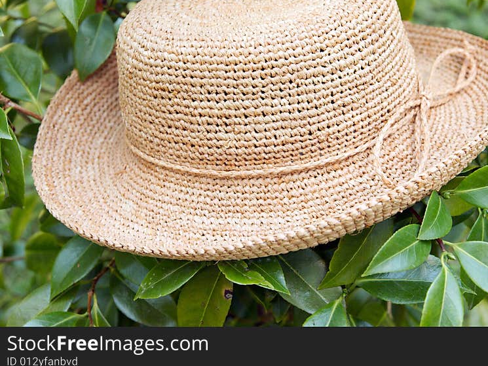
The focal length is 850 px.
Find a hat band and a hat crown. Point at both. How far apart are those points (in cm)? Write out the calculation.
Hat band: at (378, 142), depth ≈ 55.5 cm
Hat crown: at (263, 65), depth ≈ 52.6 cm
Gap in the image plane ≈ 8.8 cm
Depth gap = 55.5 − 52.6 = 2.9 cm
Total distance = √(gap in the image plane² + depth gap²) = √(8.8² + 2.9²) = 9.3 cm
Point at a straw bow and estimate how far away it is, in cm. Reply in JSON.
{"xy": [424, 109], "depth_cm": 58.3}
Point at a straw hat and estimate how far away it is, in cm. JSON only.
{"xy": [265, 112], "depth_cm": 53.5}
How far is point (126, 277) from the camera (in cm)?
63.4
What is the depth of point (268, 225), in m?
0.540
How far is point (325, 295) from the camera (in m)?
0.575
